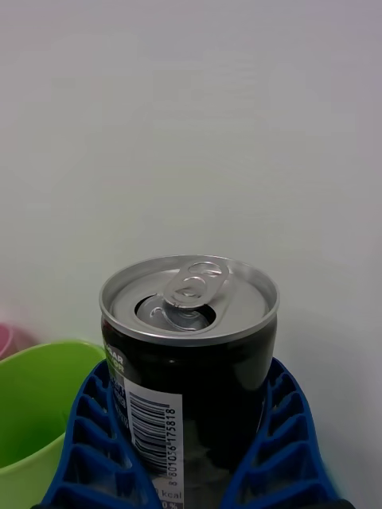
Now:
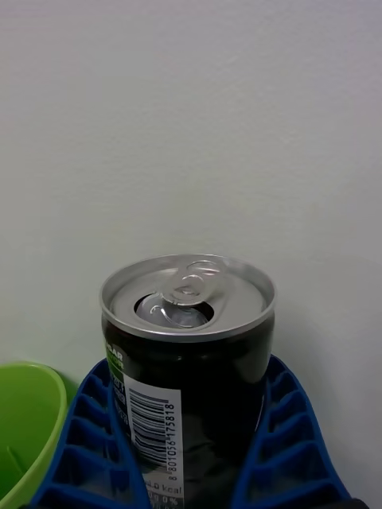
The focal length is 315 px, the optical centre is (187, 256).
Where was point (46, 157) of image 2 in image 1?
[107, 173]
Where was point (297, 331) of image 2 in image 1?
[307, 328]
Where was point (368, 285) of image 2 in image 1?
[369, 292]
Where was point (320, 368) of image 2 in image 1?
[327, 363]
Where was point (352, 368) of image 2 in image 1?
[355, 365]
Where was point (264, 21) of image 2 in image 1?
[283, 70]
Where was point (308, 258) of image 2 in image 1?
[317, 265]
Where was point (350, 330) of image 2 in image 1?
[353, 330]
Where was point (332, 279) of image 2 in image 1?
[337, 284]
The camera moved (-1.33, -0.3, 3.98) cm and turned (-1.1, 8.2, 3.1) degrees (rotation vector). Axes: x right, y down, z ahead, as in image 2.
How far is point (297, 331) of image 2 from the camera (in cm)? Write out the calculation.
In image 1: (307, 328)
Lens distortion: small
Corrected for the turn = (307, 328) rotated by (1.1, -8.2, -3.1) degrees = (261, 314)
Disparity in x = 261 - 297 = -36 px
Pixels from centre = 261 - 187 = 74 px
Depth = (focal length * move right - pixels from centre * move ahead) / disparity = (315 * (-1.33) - 74 * 3.98) / (-36) = (-418.95 - 294.52) / (-36) = -713.47 / (-36) = 19.8 cm
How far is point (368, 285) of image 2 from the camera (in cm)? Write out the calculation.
In image 1: (369, 292)
Lens distortion: small
Corrected for the turn = (369, 292) rotated by (1.1, -8.2, -3.1) degrees = (314, 276)
Disparity in x = 314 - 368 = -54 px
Pixels from centre = 314 - 187 = 127 px
Depth = (focal length * move right - pixels from centre * move ahead) / disparity = (315 * (-1.33) - 127 * 3.98) / (-54) = (-418.95 - 505.46) / (-54) = -924.41 / (-54) = 17.1 cm
